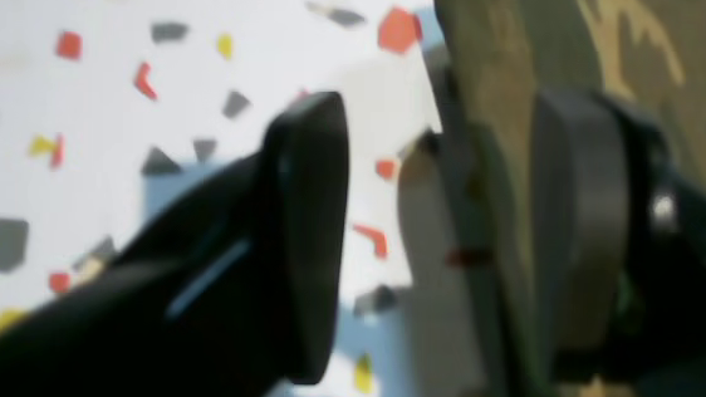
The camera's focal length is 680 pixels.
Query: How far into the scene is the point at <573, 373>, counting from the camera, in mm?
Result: ~93 mm
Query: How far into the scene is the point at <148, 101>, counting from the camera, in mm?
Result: ~191 mm
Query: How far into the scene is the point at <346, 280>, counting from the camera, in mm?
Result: ~170 mm
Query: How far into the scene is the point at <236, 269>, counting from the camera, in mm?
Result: ~85 mm
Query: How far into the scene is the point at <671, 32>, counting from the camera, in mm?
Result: ~167 mm
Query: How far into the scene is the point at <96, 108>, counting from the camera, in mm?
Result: ~193 mm
